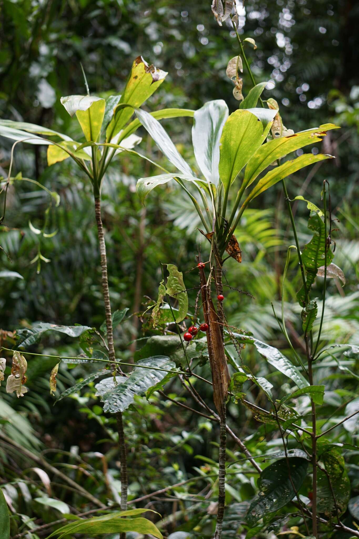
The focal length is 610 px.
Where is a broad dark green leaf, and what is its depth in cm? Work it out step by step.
Pixel: (314, 253)
Opposite edges: (303, 305), (318, 214)
Size in the image = sqrt((318 - 303)^2 + (305 - 214)^2) = 92 px
True size ≈ 17.9 cm
Distance from the camera = focal length * true size / size in the image = 610 * 17.9 / 92 = 118.7 cm
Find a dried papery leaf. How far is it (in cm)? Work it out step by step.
Pixel: (215, 349)
Opposite edges: (202, 268), (222, 415)
Size in the image = sqrt((222 - 202)^2 + (415 - 268)^2) = 148 px
True size ≈ 26.5 cm
Distance from the camera = focal length * true size / size in the image = 610 * 26.5 / 148 = 109.2 cm
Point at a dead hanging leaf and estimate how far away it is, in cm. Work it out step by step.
Pixel: (18, 375)
Opposite edges: (17, 395), (19, 352)
Size in the image = sqrt((19 - 17)^2 + (395 - 352)^2) = 43 px
True size ≈ 7.9 cm
Distance from the camera = focal length * true size / size in the image = 610 * 7.9 / 43 = 112.1 cm
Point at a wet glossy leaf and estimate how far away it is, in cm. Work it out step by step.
Pixel: (282, 149)
Opposite edges: (245, 173), (332, 123)
Size in the image = sqrt((332 - 245)^2 + (173 - 123)^2) = 100 px
True size ≈ 18.6 cm
Distance from the camera = focal length * true size / size in the image = 610 * 18.6 / 100 = 113.5 cm
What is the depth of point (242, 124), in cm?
109.2
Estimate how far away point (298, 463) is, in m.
1.209
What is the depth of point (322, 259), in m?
1.187
